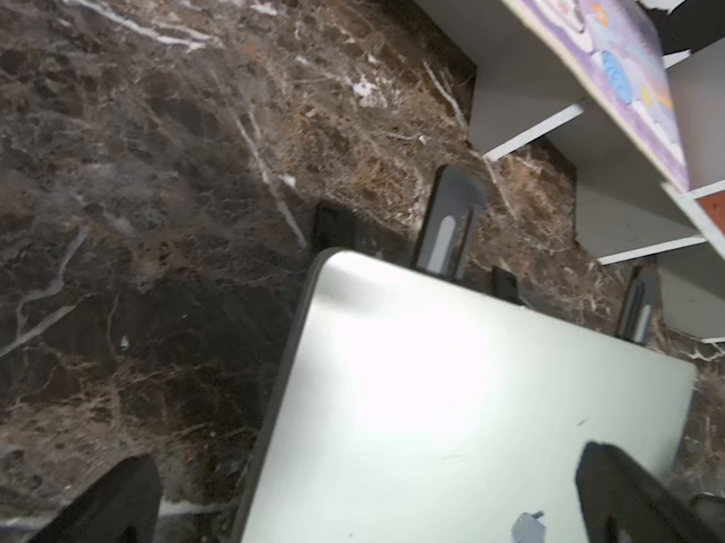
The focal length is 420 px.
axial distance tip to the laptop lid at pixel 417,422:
5.2 cm
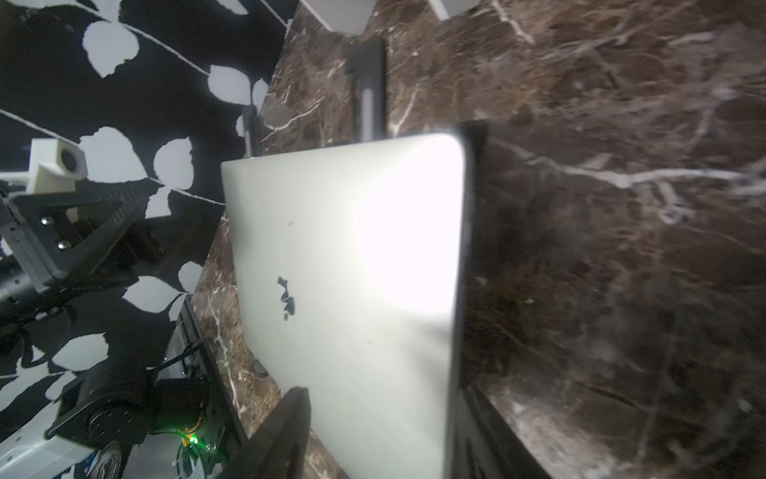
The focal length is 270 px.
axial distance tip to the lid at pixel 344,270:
6.9 cm
